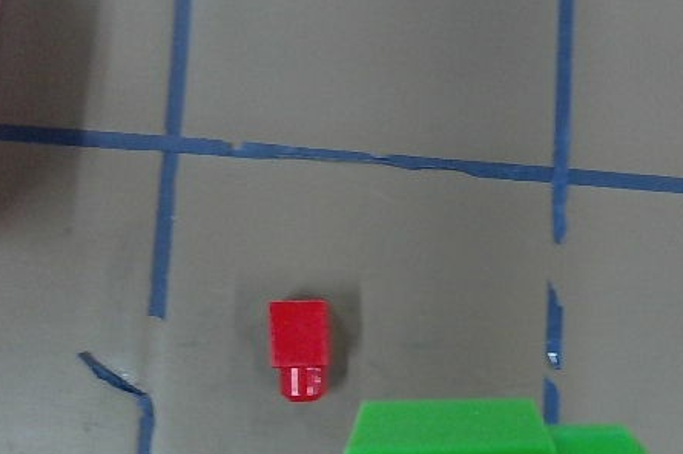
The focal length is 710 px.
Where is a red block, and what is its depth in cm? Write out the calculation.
Pixel: (298, 321)
Edge pixels: (298, 301), (302, 401)
Apparent size = sqrt((302 - 298)^2 + (401 - 301)^2) = 100 px
Actual size: about 5.6 cm
Distance from the camera = focal length * actual size / apparent size = 710 * 5.6 / 100 = 39.8 cm
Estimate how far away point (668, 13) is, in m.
0.452
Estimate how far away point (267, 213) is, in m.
0.430
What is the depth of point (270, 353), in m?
0.426
